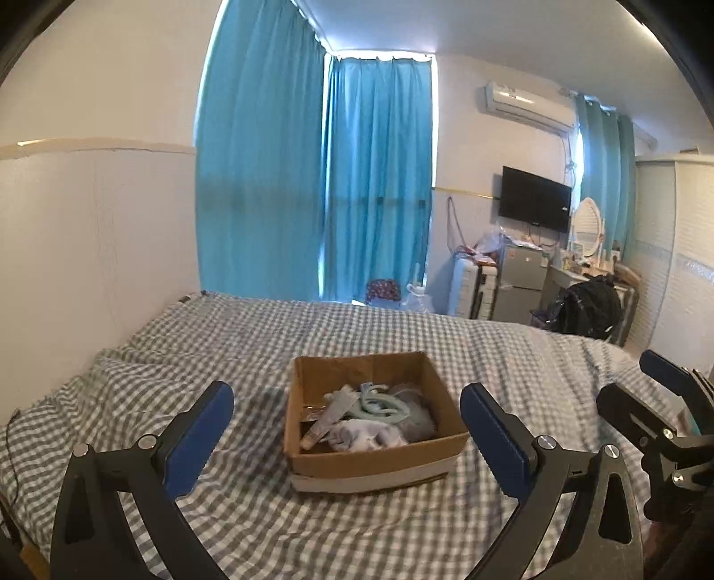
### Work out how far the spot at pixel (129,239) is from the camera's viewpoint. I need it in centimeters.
~49.7 centimeters

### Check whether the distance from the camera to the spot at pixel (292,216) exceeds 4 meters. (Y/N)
N

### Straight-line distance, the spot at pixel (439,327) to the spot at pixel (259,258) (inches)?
~39.4 inches

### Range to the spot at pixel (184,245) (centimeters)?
~71.6 centimeters

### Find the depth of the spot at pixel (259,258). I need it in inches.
~52.3 inches

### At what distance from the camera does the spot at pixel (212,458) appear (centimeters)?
~31.1 centimeters

